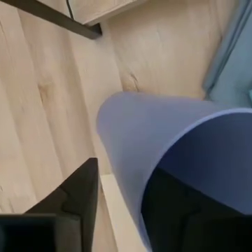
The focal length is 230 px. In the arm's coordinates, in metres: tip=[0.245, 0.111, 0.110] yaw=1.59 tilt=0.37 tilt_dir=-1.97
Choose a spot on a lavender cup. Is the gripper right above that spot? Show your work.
Lavender cup: at (191, 140)
Where the gripper would land: (120, 166)
Offset right in the picture: about 0.034 m
Offset up in the picture: about 0.001 m
Picture right, in the arm's axes = (cos(yaw), sin(yaw)) = (cos(1.59), sin(1.59)) = (-0.019, 1.000)
Picture up, in the arm's axes = (-sin(yaw), cos(yaw)) = (-1.000, -0.019)
Move = offset right * picture right + offset up * picture up = 0.034 * (-0.019, 1.000) + 0.001 * (-1.000, -0.019) = (-0.002, 0.034) m
Goal = tip + move = (0.245, 0.111) + (-0.002, 0.034) = (0.243, 0.145) m
Distance to move = sqrt((-0.002)^2 + 0.034^2) = 0.034 m
Lined up (within 0.02 m)? 0.034 >= 0.02, so no
